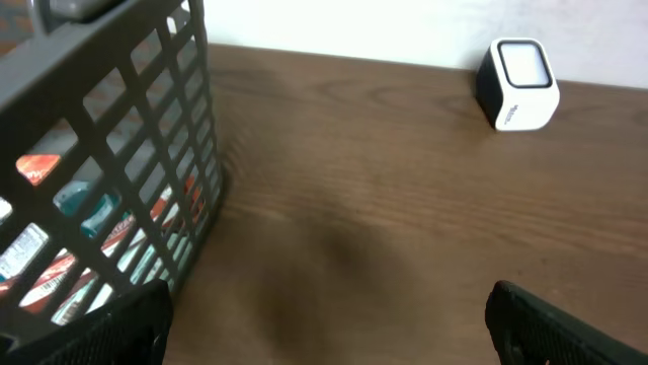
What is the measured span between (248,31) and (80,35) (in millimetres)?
511

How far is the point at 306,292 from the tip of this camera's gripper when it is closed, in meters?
0.250

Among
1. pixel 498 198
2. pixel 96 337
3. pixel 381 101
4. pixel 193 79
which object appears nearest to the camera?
pixel 96 337

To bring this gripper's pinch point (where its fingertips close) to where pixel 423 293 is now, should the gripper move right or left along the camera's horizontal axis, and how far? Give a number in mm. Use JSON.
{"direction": "right", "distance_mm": 101}

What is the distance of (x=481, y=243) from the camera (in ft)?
1.234

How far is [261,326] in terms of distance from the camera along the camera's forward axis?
1.019ft

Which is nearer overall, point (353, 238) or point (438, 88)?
point (353, 238)

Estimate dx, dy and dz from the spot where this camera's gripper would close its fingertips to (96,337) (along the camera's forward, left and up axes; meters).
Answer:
(-0.026, 0.048, 0.001)

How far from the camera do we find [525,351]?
0.079 metres

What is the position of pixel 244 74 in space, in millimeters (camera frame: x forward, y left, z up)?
(541, 135, 179)

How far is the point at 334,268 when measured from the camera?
34.9 cm

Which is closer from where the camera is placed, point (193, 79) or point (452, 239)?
point (193, 79)

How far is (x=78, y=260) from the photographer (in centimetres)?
15.5

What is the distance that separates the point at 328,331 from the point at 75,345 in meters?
0.276

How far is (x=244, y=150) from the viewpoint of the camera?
44.1cm

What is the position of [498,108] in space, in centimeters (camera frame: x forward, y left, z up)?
(46.1, -24.3, 10.4)

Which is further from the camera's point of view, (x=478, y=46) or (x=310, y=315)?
(x=478, y=46)

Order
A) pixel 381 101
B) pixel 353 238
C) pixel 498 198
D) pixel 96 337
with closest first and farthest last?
1. pixel 96 337
2. pixel 353 238
3. pixel 498 198
4. pixel 381 101

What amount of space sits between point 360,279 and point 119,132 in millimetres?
261

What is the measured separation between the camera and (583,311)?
33.6 centimetres

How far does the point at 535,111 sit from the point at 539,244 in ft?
0.644

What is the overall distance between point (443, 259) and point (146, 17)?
13.42 inches

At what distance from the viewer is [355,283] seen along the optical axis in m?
0.341

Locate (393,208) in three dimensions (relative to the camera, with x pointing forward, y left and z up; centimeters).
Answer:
(39.9, -8.1, -3.1)

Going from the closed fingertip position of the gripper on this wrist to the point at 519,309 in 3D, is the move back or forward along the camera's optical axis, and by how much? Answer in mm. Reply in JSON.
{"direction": "back", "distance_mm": 17}

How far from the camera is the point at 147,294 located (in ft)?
0.288

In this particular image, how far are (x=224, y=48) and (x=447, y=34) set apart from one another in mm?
383
